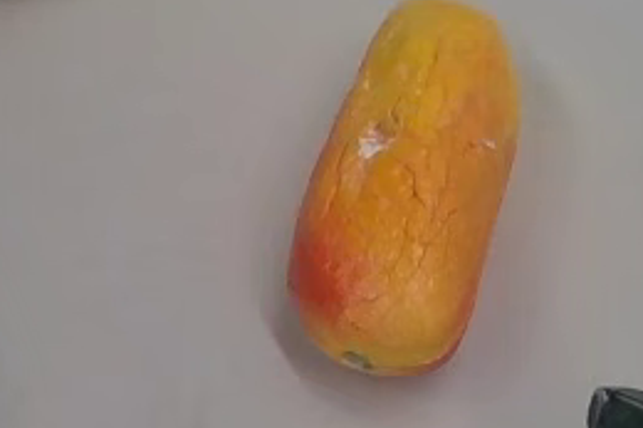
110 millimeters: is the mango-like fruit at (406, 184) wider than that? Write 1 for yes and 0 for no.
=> 0
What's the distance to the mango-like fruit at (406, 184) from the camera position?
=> Approximately 0.227 meters.
